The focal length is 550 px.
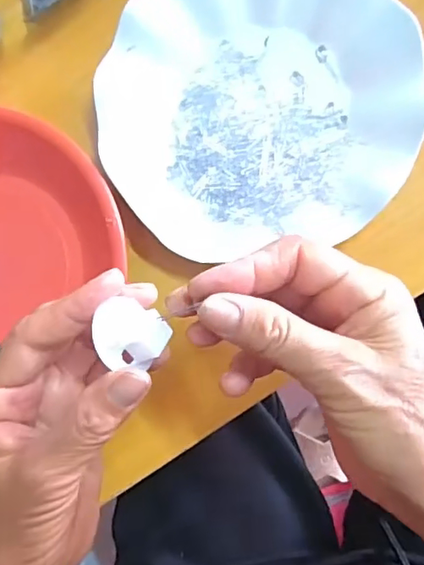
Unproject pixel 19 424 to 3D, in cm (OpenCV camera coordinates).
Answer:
(-8.1, 6.0, 23.6)

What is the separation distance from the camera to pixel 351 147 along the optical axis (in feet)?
1.010

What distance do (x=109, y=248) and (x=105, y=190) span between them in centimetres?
3.3

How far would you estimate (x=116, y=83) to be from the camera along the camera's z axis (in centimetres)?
32.8

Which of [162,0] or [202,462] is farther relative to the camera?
[202,462]

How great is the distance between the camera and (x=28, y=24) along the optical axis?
36.1 centimetres

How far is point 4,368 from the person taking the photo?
22.6 cm

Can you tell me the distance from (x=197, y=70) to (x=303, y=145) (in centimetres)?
8.2

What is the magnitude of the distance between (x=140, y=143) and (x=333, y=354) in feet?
0.621

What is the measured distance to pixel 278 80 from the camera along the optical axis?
326mm

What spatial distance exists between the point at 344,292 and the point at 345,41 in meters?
0.177

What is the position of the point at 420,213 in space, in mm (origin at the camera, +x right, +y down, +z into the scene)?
(121, -40, 317)

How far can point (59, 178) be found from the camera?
33.6 centimetres

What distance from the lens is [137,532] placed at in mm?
417

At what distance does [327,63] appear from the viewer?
324 mm

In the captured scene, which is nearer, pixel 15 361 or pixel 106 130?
pixel 15 361

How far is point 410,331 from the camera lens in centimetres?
21.2

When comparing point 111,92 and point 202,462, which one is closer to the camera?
point 111,92

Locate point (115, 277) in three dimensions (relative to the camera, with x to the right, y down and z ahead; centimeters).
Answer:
(-3.9, -0.2, 22.6)

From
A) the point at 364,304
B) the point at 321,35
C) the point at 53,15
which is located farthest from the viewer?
the point at 53,15

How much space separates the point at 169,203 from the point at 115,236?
0.120 ft

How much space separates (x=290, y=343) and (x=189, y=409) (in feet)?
0.469

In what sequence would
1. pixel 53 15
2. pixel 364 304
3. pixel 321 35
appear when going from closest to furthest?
1. pixel 364 304
2. pixel 321 35
3. pixel 53 15
